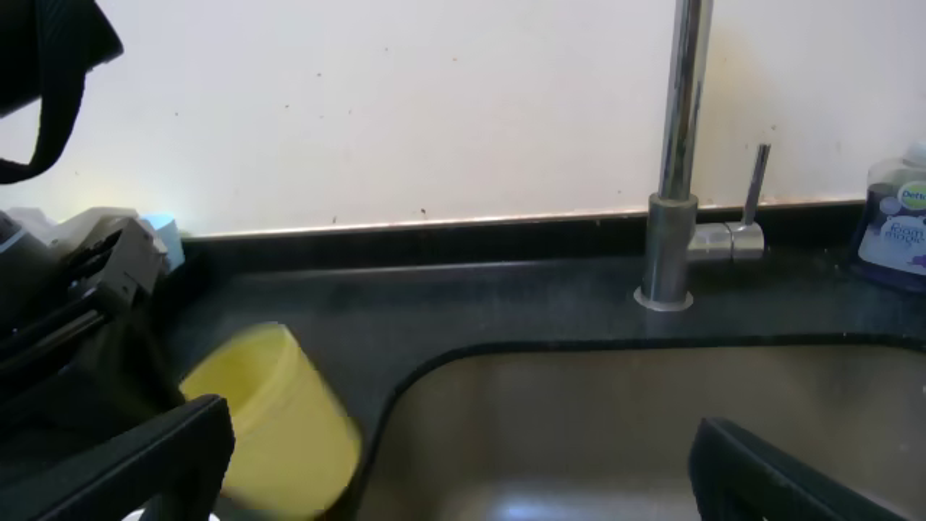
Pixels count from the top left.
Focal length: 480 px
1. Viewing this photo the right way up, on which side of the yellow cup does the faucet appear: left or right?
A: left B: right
B: right
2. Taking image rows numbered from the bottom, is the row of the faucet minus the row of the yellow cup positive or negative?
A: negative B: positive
B: positive
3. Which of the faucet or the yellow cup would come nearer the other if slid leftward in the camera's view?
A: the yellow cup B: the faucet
B: the faucet
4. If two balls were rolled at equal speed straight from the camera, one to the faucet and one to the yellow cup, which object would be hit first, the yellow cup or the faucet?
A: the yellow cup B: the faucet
A: the yellow cup
